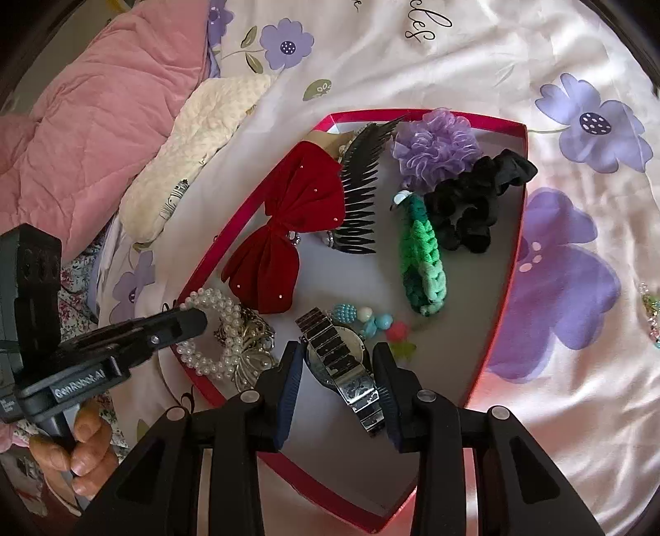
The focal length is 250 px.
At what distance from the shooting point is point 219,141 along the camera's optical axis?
0.388 metres

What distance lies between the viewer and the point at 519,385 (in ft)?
0.305

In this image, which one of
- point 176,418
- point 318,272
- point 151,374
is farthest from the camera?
point 151,374

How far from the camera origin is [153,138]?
0.397 metres

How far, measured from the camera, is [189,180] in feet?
1.208

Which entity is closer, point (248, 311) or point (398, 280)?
point (398, 280)

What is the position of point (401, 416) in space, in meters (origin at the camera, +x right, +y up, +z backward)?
(0.021, -0.043, -0.072)

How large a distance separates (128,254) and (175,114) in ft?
1.177

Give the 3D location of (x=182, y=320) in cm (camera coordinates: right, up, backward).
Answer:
(-9.9, -2.5, -14.0)

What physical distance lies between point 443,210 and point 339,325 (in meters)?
0.095

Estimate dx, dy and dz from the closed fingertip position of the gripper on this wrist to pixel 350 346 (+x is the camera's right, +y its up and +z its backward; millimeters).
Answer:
(6, 6, 10)

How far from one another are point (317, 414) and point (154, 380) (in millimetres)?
186

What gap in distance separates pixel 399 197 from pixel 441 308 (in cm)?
7.3

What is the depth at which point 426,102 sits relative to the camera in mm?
214

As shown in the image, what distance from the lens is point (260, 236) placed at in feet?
0.579

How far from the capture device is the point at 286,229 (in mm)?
168

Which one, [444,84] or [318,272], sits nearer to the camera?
[318,272]

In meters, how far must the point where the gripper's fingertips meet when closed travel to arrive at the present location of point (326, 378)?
0.019

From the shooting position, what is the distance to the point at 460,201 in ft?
0.443

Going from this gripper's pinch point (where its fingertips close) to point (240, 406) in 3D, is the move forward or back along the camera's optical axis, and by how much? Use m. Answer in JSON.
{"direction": "back", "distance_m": 0.058}

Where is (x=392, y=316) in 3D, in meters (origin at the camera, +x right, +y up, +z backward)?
(0.031, -0.019, -0.138)

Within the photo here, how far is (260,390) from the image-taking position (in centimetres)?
8.3

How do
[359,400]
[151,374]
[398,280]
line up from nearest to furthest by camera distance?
1. [359,400]
2. [398,280]
3. [151,374]

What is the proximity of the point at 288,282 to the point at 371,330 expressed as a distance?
0.060m

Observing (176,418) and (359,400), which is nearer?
(176,418)

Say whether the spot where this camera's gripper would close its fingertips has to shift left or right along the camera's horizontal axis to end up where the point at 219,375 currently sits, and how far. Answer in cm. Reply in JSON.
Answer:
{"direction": "left", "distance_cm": 8.0}

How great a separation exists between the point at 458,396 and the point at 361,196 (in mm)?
125
